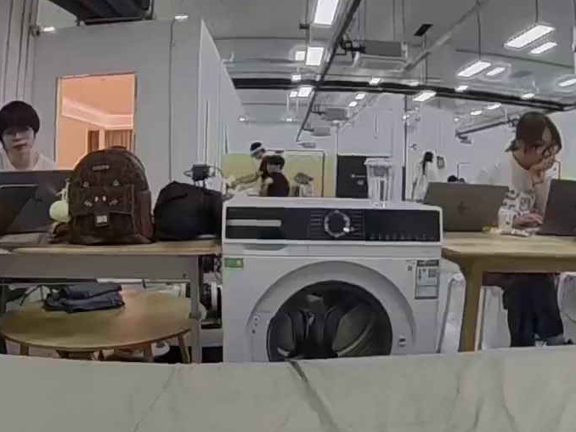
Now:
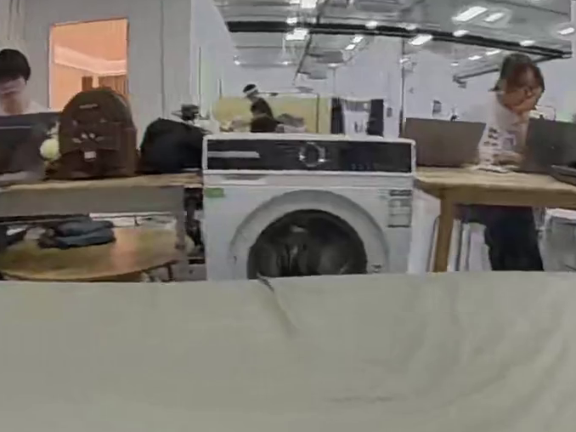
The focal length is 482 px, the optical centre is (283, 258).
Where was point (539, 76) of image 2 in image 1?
[556, 135]
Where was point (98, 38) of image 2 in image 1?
[105, 92]
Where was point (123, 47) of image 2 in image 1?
[131, 101]
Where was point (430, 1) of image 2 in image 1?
[433, 57]
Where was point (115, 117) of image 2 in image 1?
[128, 180]
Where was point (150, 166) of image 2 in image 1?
[166, 232]
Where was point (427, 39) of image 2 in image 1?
[430, 95]
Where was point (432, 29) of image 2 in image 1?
[434, 85]
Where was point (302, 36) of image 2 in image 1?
[307, 94]
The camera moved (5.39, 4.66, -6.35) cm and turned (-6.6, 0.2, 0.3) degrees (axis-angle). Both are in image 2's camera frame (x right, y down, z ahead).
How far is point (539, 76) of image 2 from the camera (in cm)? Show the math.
Match in image 1: (556, 135)
Lens distortion: too large to triangulate
Depth ≈ 181.3 cm
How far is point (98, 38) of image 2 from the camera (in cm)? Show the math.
Match in image 1: (105, 92)
Lens distortion: too large to triangulate
Depth ≈ 549.0 cm
